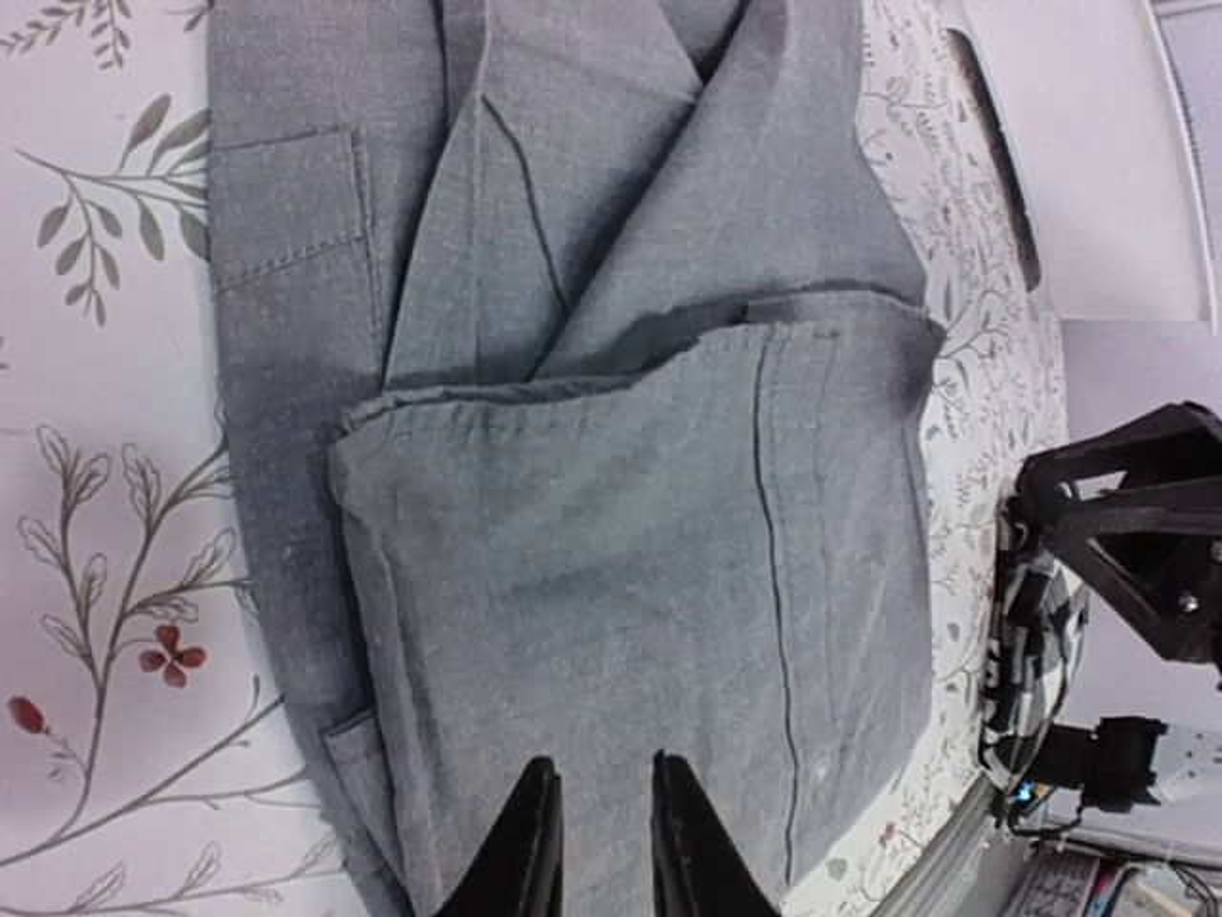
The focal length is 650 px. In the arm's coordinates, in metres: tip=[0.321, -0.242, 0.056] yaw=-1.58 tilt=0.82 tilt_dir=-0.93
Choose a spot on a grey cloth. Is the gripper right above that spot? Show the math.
Grey cloth: pixel (583, 256)
Where the gripper would land: (477, 706)
Offset right in the image: about 0.027 m
Offset up in the image: about 0.096 m
Image right, in the arm's axes = (cos(yaw), sin(yaw)) = (cos(-1.58), sin(-1.58)) = (-0.009, -1.000)
Image up, in the arm's axes = (-sin(yaw), cos(yaw)) = (1.000, -0.009)
Move = offset right * image right + offset up * image up = 0.027 * (-0.009, -1.000) + 0.096 * (1.000, -0.009) = (0.096, -0.028) m
New position = tip + move = (0.321, -0.242) + (0.096, -0.028) = (0.417, -0.270) m
Distance to move = sqrt(0.096^2 + (-0.028)^2) = 0.100 m
Lined up (within 0.02 m)? 0.100 >= 0.02, so no
